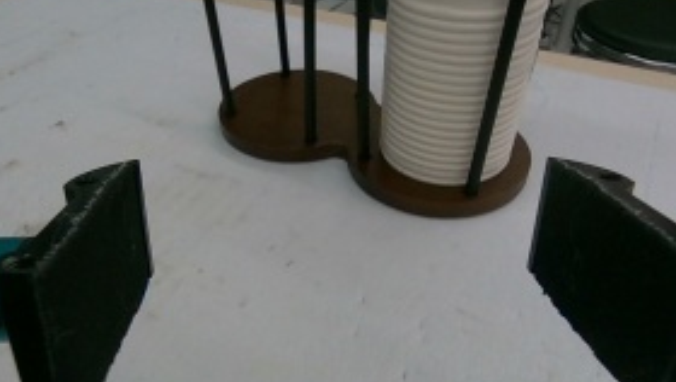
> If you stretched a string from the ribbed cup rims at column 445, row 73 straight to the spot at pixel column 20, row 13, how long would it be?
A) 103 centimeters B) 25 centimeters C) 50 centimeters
C
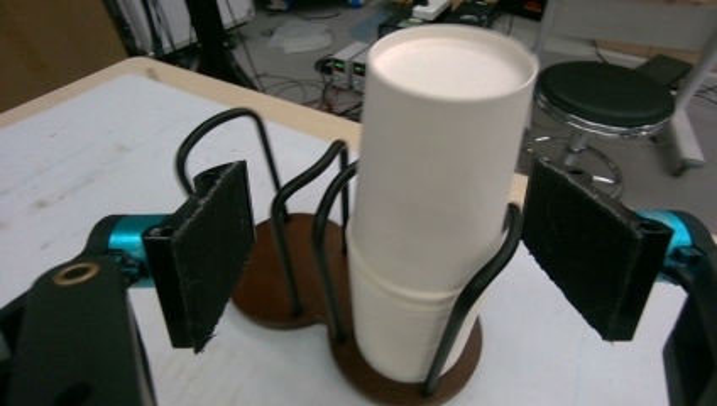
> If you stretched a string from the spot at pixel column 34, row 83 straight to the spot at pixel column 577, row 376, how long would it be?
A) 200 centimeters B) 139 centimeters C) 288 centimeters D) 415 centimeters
A
